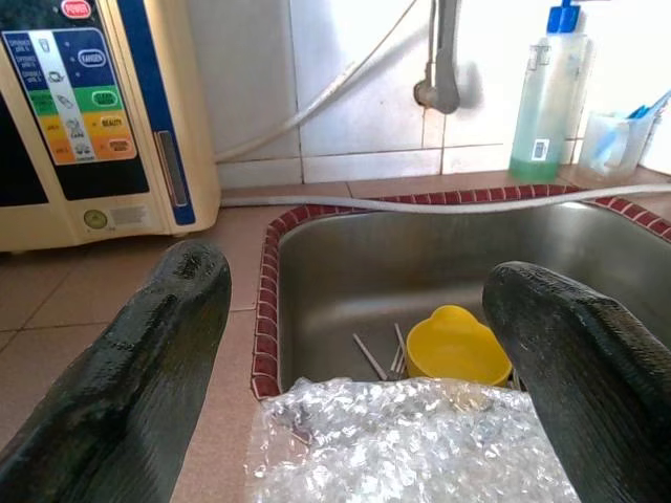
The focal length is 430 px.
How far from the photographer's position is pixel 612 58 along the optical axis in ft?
1.77

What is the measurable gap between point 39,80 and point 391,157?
0.39 metres

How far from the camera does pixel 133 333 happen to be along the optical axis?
0.211ft

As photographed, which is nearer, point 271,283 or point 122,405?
point 122,405

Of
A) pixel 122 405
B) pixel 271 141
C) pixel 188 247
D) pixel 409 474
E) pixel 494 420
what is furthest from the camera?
pixel 271 141

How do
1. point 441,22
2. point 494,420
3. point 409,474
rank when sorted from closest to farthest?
point 409,474 < point 494,420 < point 441,22

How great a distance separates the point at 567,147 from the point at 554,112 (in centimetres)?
11.1

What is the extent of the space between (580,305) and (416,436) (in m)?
0.13

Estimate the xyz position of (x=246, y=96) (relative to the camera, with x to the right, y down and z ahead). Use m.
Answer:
(-0.111, -0.183, 0.506)

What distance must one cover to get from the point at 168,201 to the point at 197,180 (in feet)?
0.11

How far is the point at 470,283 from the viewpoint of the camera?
1.831 feet

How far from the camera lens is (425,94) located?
0.51 meters

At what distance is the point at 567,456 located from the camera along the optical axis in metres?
0.07

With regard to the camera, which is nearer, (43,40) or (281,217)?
(43,40)

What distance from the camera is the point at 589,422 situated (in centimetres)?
6.7

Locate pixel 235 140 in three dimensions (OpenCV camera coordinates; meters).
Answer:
(-0.129, -0.136, 0.527)

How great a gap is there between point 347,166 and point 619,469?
521mm

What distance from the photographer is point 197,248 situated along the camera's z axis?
0.09 m

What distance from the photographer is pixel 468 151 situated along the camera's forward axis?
1.889ft

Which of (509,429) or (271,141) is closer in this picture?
(509,429)

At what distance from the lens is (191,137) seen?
37.1 cm

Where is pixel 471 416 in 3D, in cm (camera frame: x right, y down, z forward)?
(6.0, 7.6, 19.1)

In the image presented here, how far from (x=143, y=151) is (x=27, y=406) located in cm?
20.8
